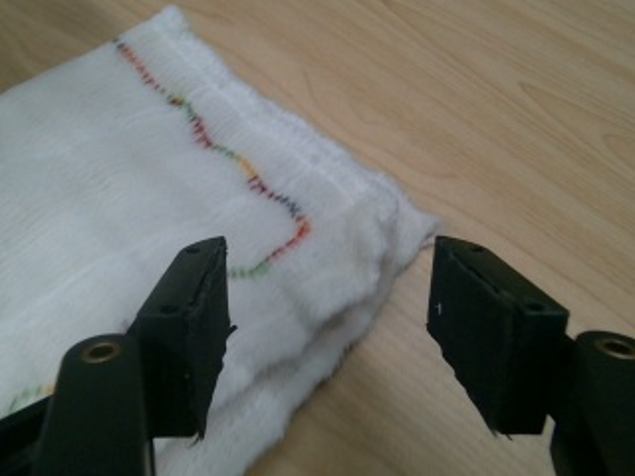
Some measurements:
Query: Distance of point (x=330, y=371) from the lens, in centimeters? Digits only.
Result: 13.0
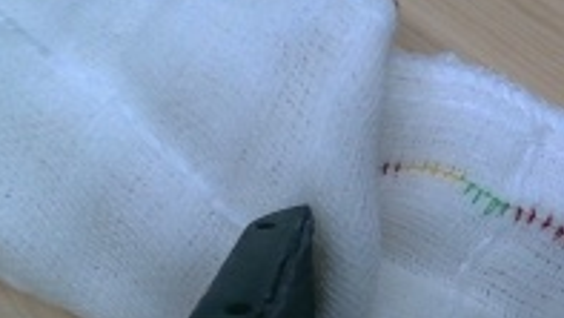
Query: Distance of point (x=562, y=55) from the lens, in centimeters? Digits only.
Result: 18.1
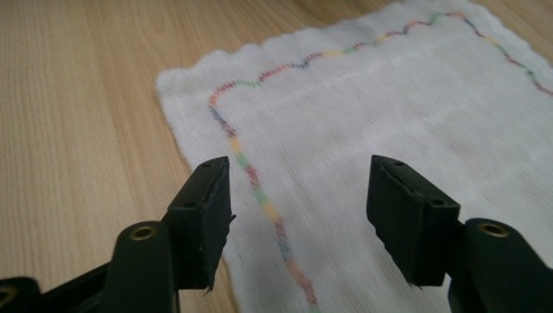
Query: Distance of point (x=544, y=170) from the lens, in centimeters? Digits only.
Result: 16.8
